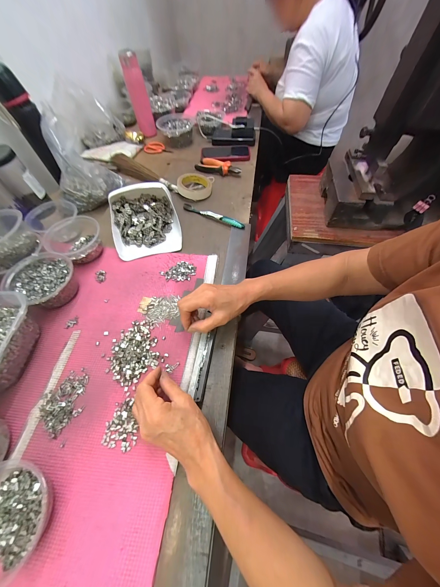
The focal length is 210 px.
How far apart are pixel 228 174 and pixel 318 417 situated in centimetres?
67.7

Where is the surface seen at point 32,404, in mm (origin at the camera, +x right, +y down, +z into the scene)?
(-302, 178, 337)

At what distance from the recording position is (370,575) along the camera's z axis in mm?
569

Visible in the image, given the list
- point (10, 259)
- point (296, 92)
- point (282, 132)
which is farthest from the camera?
point (282, 132)

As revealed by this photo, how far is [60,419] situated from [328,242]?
67.5cm

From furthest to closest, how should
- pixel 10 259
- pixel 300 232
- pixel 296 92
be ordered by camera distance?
pixel 296 92 > pixel 300 232 > pixel 10 259

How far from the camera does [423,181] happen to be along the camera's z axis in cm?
47.7

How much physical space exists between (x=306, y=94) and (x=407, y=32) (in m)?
1.206

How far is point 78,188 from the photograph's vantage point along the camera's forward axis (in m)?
0.538

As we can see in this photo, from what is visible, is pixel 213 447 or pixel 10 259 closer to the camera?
pixel 213 447

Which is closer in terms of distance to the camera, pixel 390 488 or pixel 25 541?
pixel 390 488

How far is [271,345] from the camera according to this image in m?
1.080

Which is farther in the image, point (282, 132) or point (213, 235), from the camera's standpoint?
point (282, 132)

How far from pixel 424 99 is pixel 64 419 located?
31.30 inches

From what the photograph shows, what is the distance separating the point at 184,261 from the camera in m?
0.469

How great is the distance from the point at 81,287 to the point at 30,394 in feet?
0.670

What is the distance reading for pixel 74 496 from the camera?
0.900 ft

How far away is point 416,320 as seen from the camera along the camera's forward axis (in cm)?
23.3

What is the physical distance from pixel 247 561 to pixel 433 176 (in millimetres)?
740

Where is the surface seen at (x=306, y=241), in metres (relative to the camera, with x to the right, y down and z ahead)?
(0.238, -0.143, 0.575)

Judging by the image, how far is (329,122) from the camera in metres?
0.901

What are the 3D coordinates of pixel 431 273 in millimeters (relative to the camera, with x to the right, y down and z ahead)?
(241, -23, 239)

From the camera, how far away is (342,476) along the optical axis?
1.138ft
